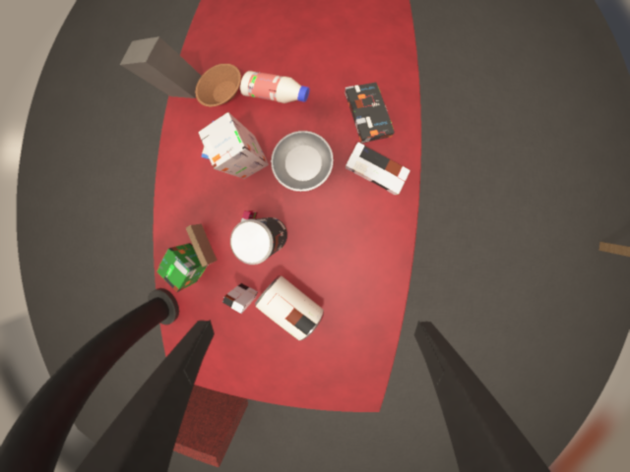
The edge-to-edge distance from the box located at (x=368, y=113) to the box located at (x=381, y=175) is 9 mm.
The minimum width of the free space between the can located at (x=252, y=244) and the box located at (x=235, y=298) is 85 mm.
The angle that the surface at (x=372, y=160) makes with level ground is 0 degrees.
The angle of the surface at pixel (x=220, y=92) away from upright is 89 degrees.
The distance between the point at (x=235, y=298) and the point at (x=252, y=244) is 128 mm.
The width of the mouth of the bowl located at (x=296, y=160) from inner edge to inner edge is 105 mm.
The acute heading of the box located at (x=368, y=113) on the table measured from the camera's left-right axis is 75 degrees.
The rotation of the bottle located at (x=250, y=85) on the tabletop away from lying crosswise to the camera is 18 degrees.
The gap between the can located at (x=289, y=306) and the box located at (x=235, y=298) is 9 mm.
